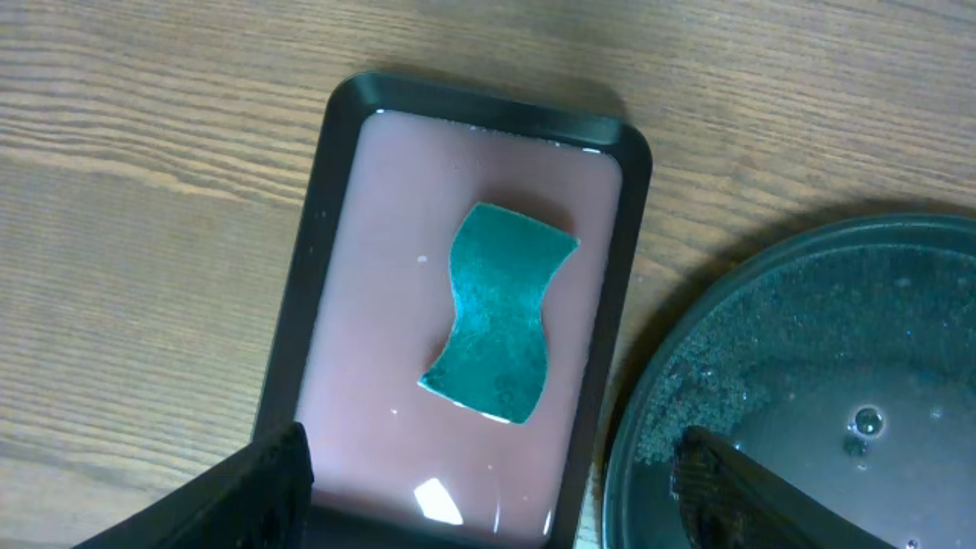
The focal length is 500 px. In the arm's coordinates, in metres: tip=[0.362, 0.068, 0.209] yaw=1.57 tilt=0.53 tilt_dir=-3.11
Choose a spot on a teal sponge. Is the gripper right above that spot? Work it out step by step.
Teal sponge: at (502, 311)
Spot straight below the gripper: (495, 357)
Offset right in the image ≈ 0.004 m
Offset up in the image ≈ 0.027 m
Image right, in the arm's axes = (cos(yaw), sin(yaw)) = (cos(1.57), sin(1.57)) = (0.001, 1.000)
Image up, in the arm's axes = (-sin(yaw), cos(yaw)) = (-1.000, 0.001)
Move = offset right * image right + offset up * image up = 0.004 * (0.001, 1.000) + 0.027 * (-1.000, 0.001) = (-0.027, 0.004) m
Goal = tip + move = (0.362, 0.068) + (-0.027, 0.004) = (0.335, 0.072) m
Distance to move = sqrt((-0.027)^2 + 0.004^2) = 0.027 m
Lined up (within 0.02 m)? 0.027 >= 0.02, so no
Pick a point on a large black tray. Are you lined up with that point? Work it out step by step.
Large black tray: at (607, 305)
Spot straight below the gripper: (495, 357)
Offset right in the image ≈ 0.068 m
Offset up in the image ≈ 0.031 m
Image right, in the arm's axes = (cos(yaw), sin(yaw)) = (cos(1.57), sin(1.57)) = (0.001, 1.000)
Image up, in the arm's axes = (-sin(yaw), cos(yaw)) = (-1.000, 0.001)
Move = offset right * image right + offset up * image up = 0.068 * (0.001, 1.000) + 0.031 * (-1.000, 0.001) = (-0.031, 0.068) m
Goal = tip + move = (0.362, 0.068) + (-0.031, 0.068) = (0.331, 0.136) m
Distance to move = sqrt((-0.031)^2 + 0.068^2) = 0.075 m
Lined up (within 0.02 m)? 0.075 >= 0.02, so no
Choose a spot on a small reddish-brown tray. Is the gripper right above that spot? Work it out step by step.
Small reddish-brown tray: at (313, 307)
Spot straight below the gripper: (495, 357)
Offset right in the image ≈ -0.113 m
Offset up in the image ≈ 0.028 m
Image right, in the arm's axes = (cos(yaw), sin(yaw)) = (cos(1.57), sin(1.57)) = (0.001, 1.000)
Image up, in the arm's axes = (-sin(yaw), cos(yaw)) = (-1.000, 0.001)
Move = offset right * image right + offset up * image up = -0.113 * (0.001, 1.000) + 0.028 * (-1.000, 0.001) = (-0.028, -0.113) m
Goal = tip + move = (0.362, 0.068) + (-0.028, -0.113) = (0.334, -0.045) m
Distance to move = sqrt((-0.028)^2 + (-0.113)^2) = 0.116 m
Lined up (within 0.02 m)? 0.116 >= 0.02, so no
